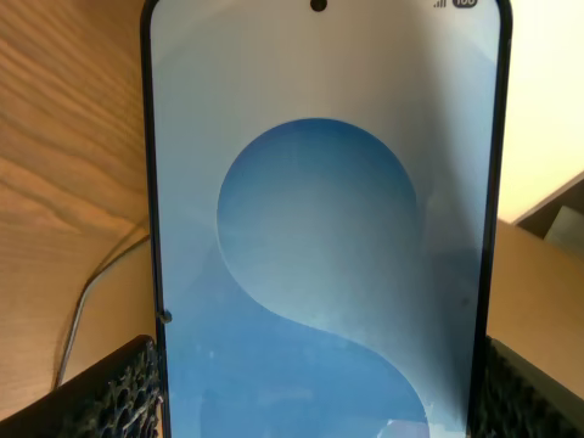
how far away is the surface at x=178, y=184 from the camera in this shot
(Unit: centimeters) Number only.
9.0
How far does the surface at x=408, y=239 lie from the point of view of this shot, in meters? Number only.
0.084
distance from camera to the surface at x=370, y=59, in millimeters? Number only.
80
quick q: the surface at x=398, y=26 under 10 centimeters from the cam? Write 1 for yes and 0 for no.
1
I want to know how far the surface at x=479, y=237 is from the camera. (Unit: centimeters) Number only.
8.1
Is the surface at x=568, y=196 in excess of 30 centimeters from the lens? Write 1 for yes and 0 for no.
1
